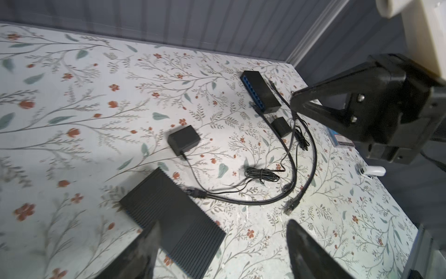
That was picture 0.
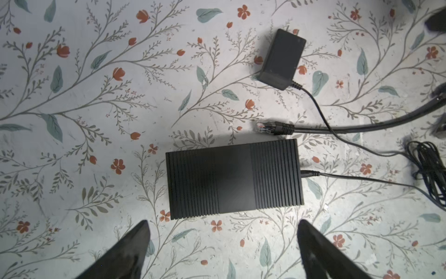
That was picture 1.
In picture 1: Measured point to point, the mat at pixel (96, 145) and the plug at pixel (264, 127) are 20.2 centimetres apart.
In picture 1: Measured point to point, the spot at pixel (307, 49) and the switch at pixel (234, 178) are 17.6 centimetres apart.
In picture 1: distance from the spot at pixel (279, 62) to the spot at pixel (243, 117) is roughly 6.9 centimetres
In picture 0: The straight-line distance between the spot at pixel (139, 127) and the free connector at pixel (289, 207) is 33.1 centimetres.
